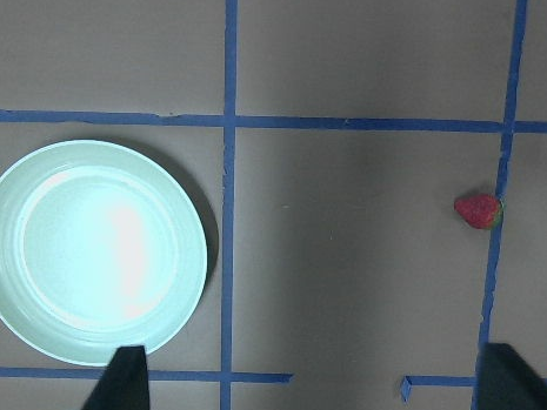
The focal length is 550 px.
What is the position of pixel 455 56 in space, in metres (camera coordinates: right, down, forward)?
(0.152, -0.124, 0.466)

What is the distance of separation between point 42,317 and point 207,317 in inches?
5.84

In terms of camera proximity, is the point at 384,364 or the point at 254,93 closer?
the point at 254,93

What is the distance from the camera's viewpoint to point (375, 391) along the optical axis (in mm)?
514

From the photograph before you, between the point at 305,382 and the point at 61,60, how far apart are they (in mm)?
358

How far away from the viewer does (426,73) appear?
468mm

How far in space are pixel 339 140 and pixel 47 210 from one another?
0.858 feet

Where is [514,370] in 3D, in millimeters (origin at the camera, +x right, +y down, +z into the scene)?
(56, 38, 126)

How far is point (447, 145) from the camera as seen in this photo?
1.565 feet

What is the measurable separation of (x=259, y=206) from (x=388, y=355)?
185mm

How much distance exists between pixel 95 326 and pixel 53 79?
220mm

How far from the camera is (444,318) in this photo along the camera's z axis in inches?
19.78

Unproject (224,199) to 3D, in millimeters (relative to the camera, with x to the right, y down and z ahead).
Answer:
(-43, -5, 485)

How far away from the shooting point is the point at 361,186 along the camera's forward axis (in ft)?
1.583

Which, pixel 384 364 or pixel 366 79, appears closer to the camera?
pixel 366 79

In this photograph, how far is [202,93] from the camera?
47.0 centimetres

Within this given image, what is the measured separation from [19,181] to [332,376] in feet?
1.081

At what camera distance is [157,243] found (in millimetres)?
487

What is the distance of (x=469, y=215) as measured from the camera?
465 millimetres

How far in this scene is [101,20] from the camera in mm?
461

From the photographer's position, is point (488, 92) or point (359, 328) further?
point (359, 328)
